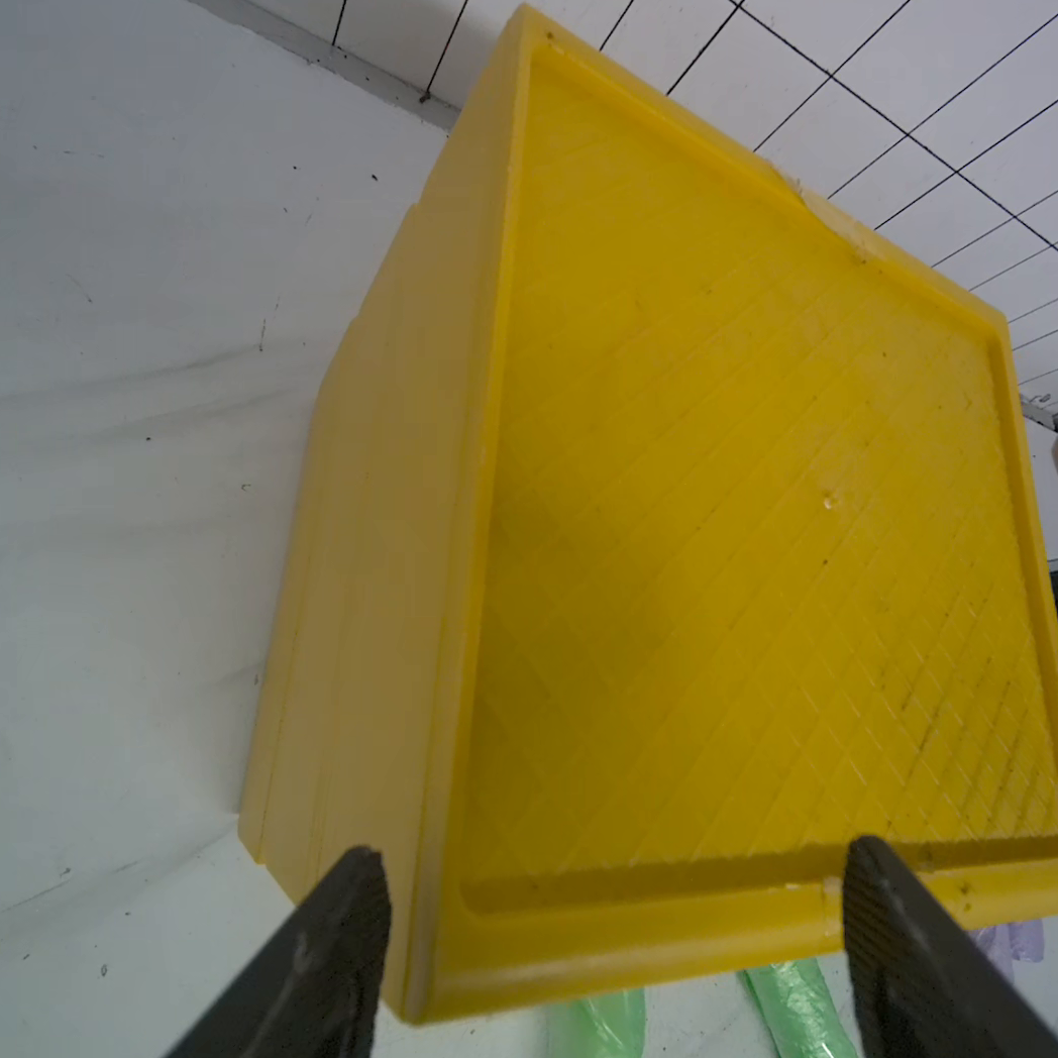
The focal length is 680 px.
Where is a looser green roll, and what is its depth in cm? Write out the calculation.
Pixel: (597, 1032)
Edges: (548, 1037), (644, 1037)
Size in pixels = 644 − 548 = 96 px
Physical size ≈ 4.2 cm
Depth = focal length × physical size / size in pixels = 680 × 4.2 / 96 = 29.8 cm
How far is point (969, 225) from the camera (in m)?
0.547
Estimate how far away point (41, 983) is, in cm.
22.9
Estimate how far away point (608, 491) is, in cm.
13.9
